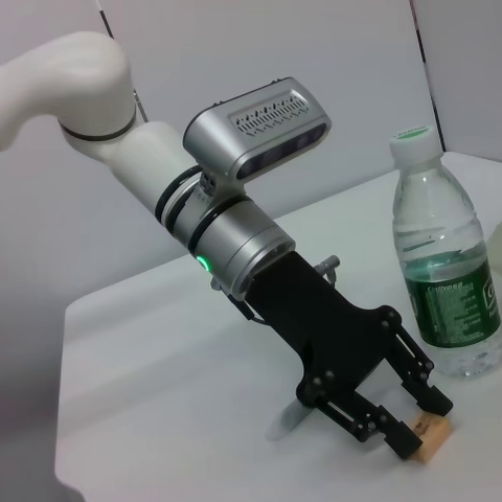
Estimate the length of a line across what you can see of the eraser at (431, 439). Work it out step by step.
Actual size ≈ 3.2 cm
Endpoints: (428, 462), (435, 415)
Size in the image = √((435 - 428)² + (462 - 415)²) = 48 px
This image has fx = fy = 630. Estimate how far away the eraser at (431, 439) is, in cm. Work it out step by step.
Depth = focal length · actual size / size in the image = 630 · 3.2 / 48 = 42.0 cm
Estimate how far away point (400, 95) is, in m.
0.94
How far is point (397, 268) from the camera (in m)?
0.65
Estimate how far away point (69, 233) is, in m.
0.84
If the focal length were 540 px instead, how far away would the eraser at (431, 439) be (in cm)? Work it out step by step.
Depth = focal length · actual size / size in the image = 540 · 3.2 / 48 = 36.0 cm
